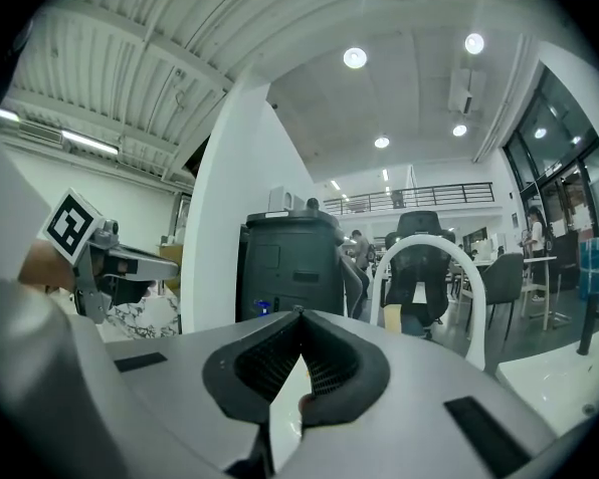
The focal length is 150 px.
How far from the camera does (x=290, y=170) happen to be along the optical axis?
3.012 meters

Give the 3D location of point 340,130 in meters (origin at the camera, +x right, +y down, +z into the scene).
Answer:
(1.461, -3.932, 4.642)

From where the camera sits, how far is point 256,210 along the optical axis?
215.5 centimetres

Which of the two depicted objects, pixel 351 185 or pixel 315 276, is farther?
pixel 351 185

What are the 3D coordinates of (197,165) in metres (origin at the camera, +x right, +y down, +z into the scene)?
(-2.009, -1.456, 2.479)

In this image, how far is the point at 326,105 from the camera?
150.15 inches

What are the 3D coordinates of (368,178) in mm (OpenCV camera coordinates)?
(2941, -2615, 5890)

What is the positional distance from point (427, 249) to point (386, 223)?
5018 millimetres

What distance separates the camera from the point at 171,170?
2.490 m

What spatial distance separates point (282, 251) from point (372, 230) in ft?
18.080

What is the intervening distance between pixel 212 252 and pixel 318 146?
6.226 m

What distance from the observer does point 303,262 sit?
745mm

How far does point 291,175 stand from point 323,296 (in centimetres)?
285.6

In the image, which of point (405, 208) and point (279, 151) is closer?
point (279, 151)

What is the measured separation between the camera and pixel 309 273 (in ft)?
2.386

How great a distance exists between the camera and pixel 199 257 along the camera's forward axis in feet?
2.114

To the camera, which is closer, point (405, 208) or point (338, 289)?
point (338, 289)

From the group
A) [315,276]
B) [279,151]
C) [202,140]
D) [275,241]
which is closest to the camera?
[315,276]

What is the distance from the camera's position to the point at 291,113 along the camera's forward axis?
4.218 metres

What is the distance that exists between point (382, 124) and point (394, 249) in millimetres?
6100

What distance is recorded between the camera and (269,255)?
2.652ft

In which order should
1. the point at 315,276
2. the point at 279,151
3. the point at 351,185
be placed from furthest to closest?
the point at 351,185 → the point at 279,151 → the point at 315,276

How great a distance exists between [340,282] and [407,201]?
6.130m
